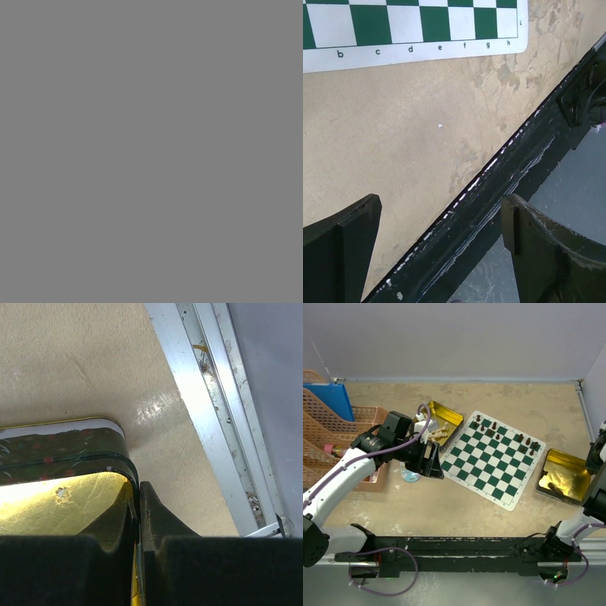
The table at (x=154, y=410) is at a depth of 0.16 meters.
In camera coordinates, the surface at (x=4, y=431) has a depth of 0.15 meters.
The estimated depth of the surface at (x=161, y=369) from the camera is 0.15 meters.
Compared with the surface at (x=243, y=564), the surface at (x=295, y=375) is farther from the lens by 0.13 meters.
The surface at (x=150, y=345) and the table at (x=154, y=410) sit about 0.04 meters from each other.
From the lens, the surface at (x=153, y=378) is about 0.16 meters away.
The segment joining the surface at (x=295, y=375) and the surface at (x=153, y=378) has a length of 0.08 meters.
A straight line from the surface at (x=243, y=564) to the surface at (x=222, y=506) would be 0.19 meters long.
